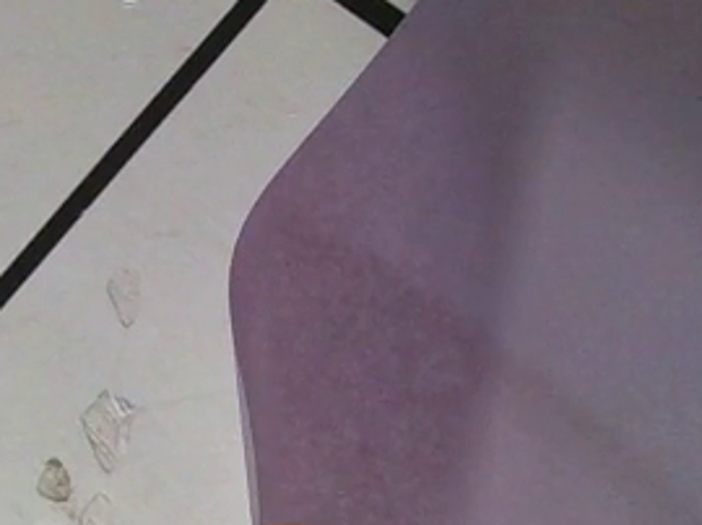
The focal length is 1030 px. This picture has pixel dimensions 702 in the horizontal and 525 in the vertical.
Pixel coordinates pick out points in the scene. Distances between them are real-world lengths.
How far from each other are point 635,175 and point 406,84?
30mm

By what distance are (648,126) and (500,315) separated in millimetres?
27

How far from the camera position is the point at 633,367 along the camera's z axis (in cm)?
11.3

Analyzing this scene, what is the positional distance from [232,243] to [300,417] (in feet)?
0.08

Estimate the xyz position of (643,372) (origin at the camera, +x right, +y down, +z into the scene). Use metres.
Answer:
(0.030, 0.011, 0.112)

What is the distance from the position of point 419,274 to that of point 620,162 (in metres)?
0.03

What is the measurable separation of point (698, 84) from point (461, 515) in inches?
2.15

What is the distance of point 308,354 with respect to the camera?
0.12m

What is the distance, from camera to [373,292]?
0.12 metres

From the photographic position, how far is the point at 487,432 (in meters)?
0.12

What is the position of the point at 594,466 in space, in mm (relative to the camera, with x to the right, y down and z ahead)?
(25, 21, 111)

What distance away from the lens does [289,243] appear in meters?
0.13

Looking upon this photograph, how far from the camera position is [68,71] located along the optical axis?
0.489 feet

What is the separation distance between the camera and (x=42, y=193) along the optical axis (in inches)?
5.70

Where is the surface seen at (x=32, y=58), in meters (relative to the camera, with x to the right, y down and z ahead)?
(-0.049, -0.031, 0.152)

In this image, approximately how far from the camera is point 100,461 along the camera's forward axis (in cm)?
13.1

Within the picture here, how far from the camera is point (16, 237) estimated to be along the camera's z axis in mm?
144

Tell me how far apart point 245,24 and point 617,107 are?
52 mm
